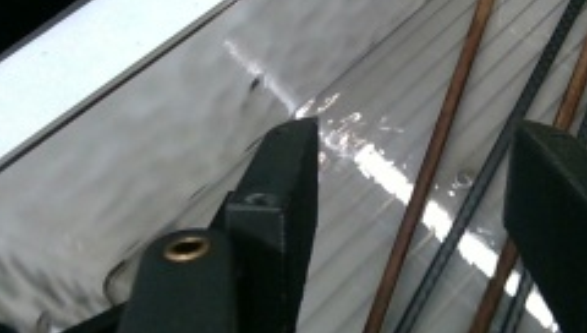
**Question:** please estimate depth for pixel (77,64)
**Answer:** roughly 27.9 centimeters

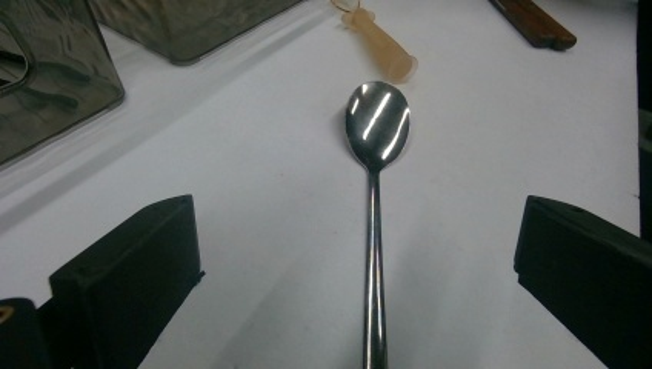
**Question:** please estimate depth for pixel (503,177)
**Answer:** roughly 18.2 centimeters

